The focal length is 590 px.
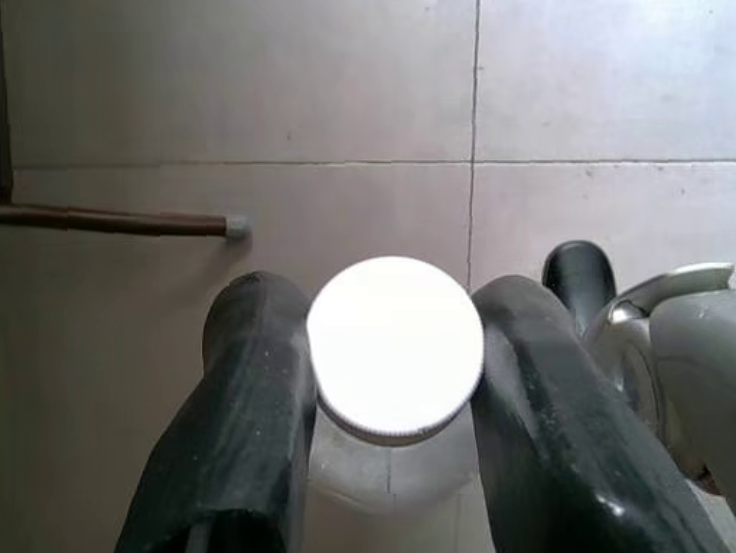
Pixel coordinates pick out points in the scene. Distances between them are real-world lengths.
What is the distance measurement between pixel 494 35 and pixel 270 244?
13.53 inches

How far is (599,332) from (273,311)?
0.31 metres

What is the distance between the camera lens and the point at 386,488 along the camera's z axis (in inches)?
4.36

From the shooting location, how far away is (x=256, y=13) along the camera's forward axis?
0.67 m

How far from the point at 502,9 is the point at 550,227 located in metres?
0.25

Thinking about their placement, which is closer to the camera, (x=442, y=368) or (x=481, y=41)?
(x=442, y=368)

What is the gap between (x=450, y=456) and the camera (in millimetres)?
107

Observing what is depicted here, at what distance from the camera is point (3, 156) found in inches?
25.39

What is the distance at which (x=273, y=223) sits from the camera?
26.84 inches

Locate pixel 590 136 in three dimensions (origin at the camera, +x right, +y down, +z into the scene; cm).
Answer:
(24.3, -15.3, 64.5)

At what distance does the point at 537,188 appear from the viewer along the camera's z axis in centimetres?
65.7

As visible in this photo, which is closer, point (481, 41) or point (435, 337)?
point (435, 337)

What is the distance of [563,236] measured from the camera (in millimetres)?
656

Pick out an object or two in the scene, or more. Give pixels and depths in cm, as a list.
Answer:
- pale plastic bottle [387, 478]: 10.8 cm
- round white cap [396, 351]: 8.5 cm

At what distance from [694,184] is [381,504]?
2.105ft

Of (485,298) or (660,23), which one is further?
(660,23)

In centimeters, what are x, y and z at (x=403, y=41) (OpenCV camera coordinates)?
(4.0, -26.6, 66.3)

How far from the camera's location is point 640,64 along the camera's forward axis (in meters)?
0.63
